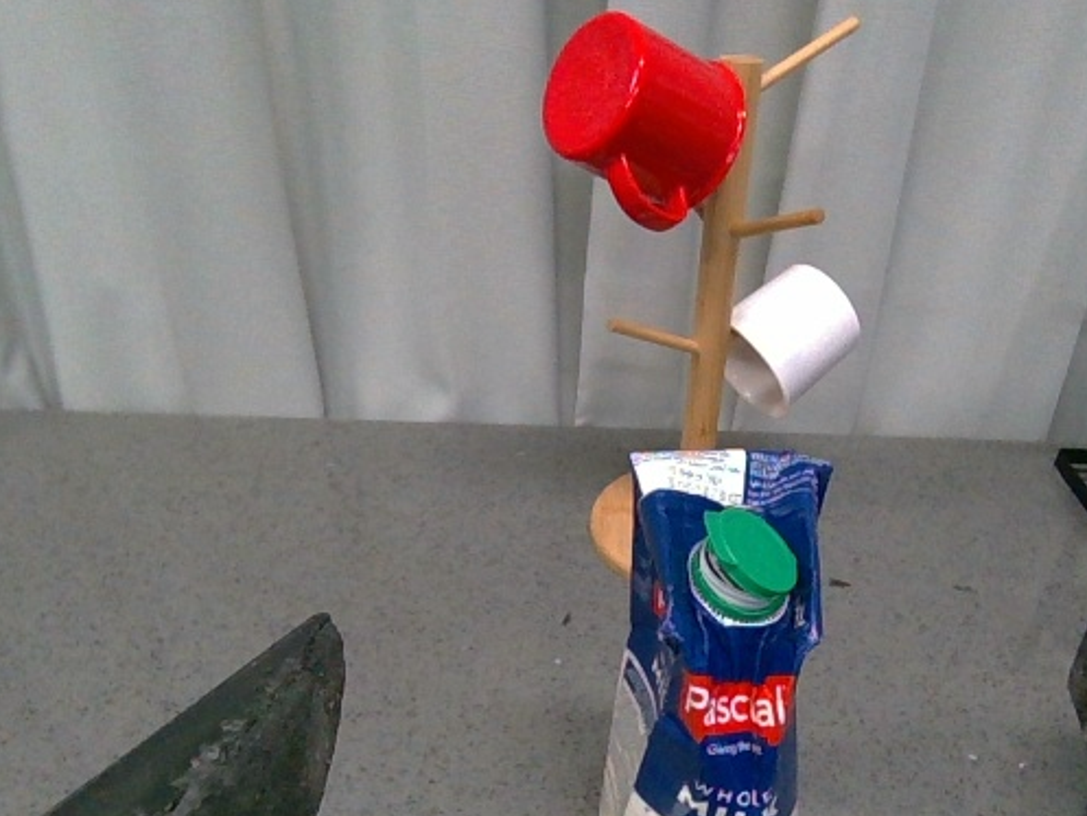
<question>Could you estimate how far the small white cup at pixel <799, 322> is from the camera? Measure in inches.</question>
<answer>19.9 inches, roughly.</answer>
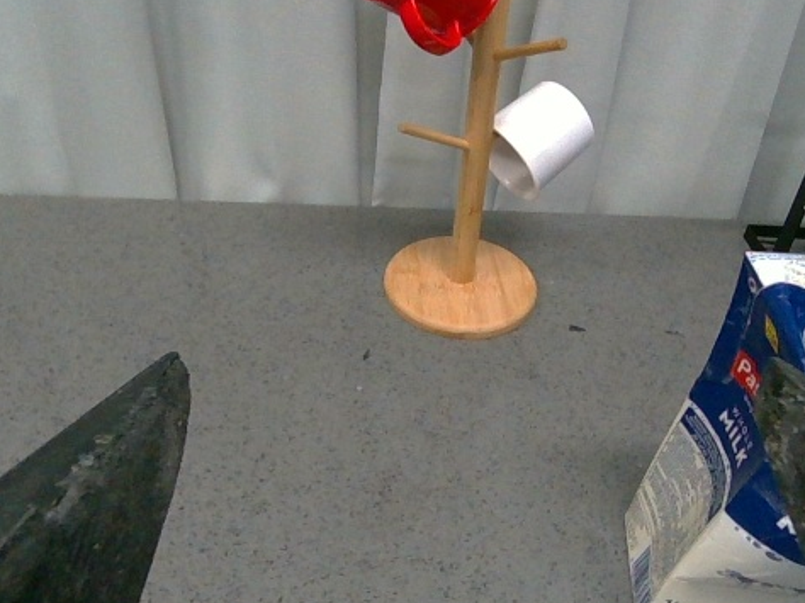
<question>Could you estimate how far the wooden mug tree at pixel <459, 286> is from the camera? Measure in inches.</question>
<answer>22.7 inches, roughly.</answer>
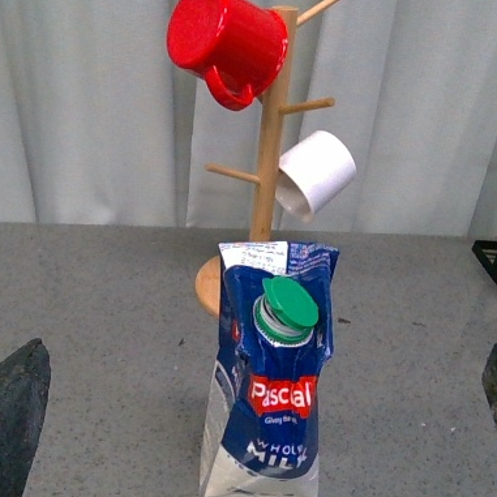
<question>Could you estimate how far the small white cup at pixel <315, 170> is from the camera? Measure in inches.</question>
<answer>19.8 inches, roughly.</answer>
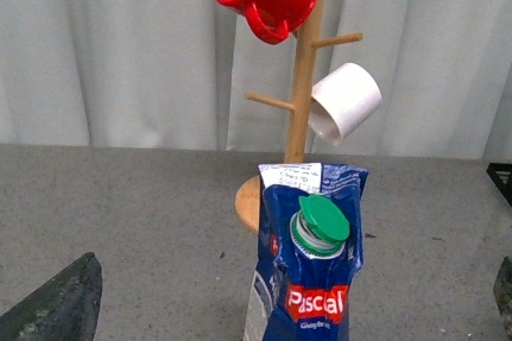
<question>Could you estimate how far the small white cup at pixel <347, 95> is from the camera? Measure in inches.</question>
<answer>19.9 inches, roughly.</answer>
